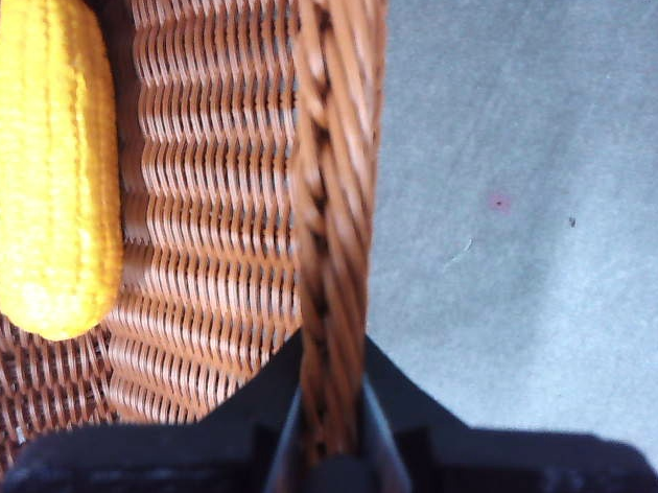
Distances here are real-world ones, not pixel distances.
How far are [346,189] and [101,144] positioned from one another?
0.147 m

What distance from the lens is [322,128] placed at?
8.9 cm

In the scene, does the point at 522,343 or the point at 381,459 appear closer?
the point at 381,459

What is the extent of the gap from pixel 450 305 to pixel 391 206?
6.6cm

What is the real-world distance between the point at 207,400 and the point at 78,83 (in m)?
0.138

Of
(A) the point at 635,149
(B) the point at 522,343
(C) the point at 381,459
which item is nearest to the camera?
(C) the point at 381,459

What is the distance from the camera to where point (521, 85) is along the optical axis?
0.243 m

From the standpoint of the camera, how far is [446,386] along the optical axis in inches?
10.81

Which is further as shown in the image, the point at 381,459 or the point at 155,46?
the point at 155,46

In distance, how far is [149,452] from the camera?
0.178 ft

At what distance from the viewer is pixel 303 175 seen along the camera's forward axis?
91mm

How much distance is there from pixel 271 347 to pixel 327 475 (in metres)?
0.098

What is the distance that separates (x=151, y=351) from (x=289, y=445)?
0.532 feet

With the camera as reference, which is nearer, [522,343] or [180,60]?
[180,60]

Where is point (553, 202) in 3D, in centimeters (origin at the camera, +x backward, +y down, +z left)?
(-24.8, -2.3, -11.8)

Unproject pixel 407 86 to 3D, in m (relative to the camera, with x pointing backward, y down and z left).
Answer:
(-0.255, -0.087, -0.043)

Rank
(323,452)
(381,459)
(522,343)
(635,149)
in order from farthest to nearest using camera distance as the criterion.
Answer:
(522,343)
(635,149)
(323,452)
(381,459)

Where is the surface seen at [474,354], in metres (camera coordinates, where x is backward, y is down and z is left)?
(-0.268, 0.062, -0.083)

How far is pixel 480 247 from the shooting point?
0.259 meters

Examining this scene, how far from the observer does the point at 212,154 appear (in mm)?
183

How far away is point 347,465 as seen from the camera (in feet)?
0.270

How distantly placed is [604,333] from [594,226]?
0.192ft

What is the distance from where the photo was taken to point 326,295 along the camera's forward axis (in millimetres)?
93
